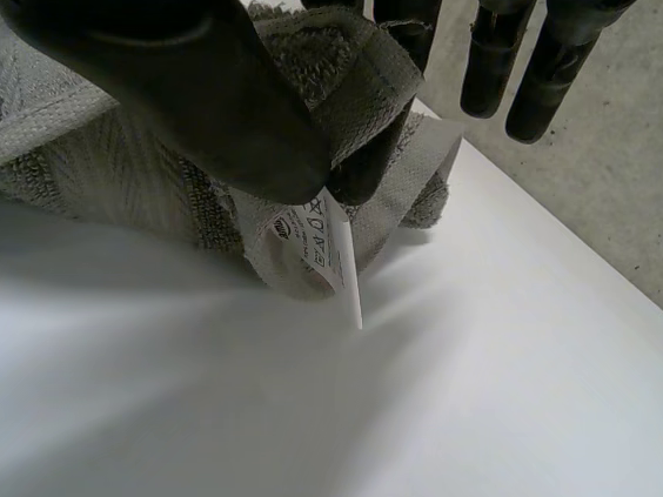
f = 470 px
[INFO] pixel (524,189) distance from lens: 61.0 cm.
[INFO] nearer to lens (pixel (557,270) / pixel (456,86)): Pixel (557,270).
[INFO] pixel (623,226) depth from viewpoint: 55.0 cm.
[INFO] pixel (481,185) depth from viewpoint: 53.9 cm.
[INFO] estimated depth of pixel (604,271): 53.1 cm.
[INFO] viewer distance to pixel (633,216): 54.2 cm.
